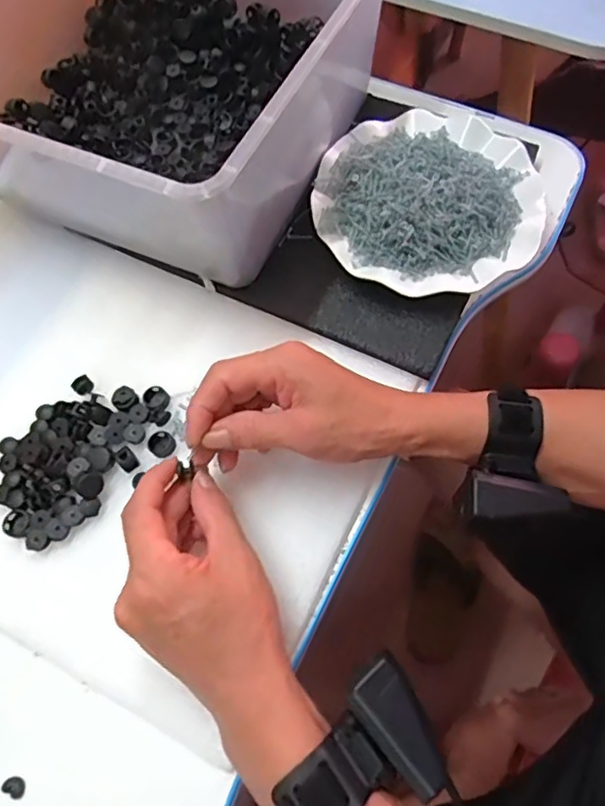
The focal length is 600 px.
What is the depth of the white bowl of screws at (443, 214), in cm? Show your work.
Opposite edges: (310, 202), (546, 202)
Real size ≈ 18.9 cm
Size in pixels = 546 - 310 = 236 px
Distance from the camera = focal length · real size / size in pixels = 600 · 18.9 / 236 = 48.1 cm
